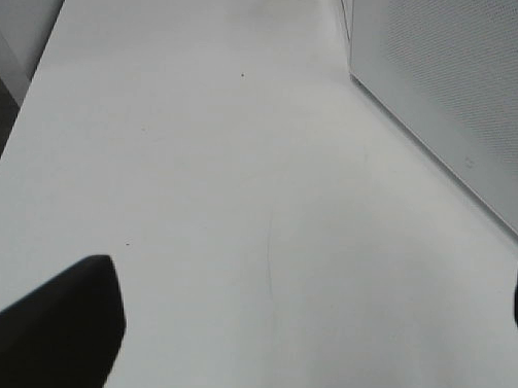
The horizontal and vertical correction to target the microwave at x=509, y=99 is 13.5 centimetres right and 0.5 centimetres up.
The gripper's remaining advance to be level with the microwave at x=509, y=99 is 25.0 centimetres.
